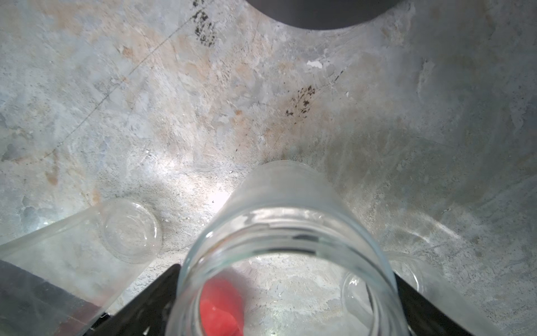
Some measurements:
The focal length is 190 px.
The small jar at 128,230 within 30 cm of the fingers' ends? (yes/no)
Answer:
yes
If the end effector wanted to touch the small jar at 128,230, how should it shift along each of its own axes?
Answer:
13.4 cm to the left, 3.7 cm down, 6.5 cm forward
